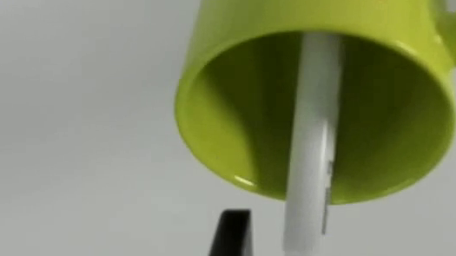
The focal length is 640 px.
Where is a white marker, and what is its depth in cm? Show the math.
Position in the image: (313, 155)
Edges: (291, 150), (334, 154)
Apparent span = √((334 − 291)² + (154 − 150)²) = 43 px
Actual span ≈ 1.4 cm
Distance from the camera = focal length × actual span / apparent span = 640 × 1.4 / 43 = 20.8 cm
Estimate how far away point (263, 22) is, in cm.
16.9
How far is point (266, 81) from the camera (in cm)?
23.8
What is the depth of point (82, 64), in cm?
31.7
